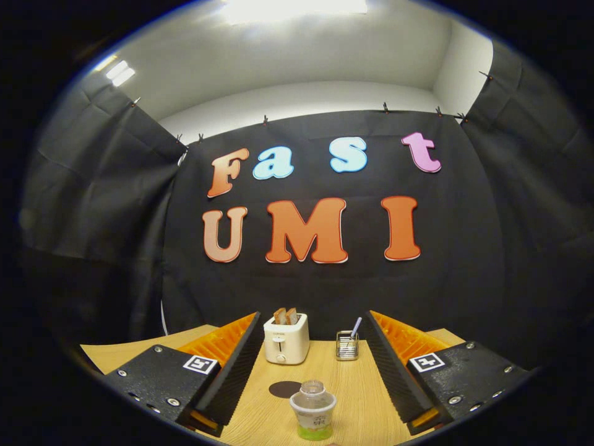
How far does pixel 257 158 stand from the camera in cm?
103.7

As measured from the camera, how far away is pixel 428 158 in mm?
779

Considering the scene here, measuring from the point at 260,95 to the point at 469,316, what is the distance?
2.89m

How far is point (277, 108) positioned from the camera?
180.3 cm

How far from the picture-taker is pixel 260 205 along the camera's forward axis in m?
0.92

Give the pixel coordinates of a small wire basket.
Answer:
(347, 345)

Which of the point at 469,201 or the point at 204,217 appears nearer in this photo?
the point at 469,201

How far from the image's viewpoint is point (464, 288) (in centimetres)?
55.7

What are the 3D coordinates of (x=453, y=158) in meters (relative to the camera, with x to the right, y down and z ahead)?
(0.764, -0.382, 0.740)

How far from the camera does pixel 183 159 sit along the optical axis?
127.4 cm

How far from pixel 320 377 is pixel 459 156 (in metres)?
1.20

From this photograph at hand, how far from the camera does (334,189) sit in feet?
2.75

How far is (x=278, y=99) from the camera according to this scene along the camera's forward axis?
6.113 feet

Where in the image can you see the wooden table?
[359, 396]

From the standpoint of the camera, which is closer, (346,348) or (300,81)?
(346,348)

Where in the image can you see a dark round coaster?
(285, 389)

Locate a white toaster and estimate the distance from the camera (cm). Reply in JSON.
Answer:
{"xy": [286, 345], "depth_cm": 45.8}

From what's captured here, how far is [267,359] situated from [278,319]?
16.9 centimetres

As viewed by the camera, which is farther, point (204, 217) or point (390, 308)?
point (204, 217)

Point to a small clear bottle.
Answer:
[313, 411]

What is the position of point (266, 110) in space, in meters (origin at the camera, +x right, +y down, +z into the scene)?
(-0.350, -1.357, 1.818)

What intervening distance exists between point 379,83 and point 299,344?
9.268 ft
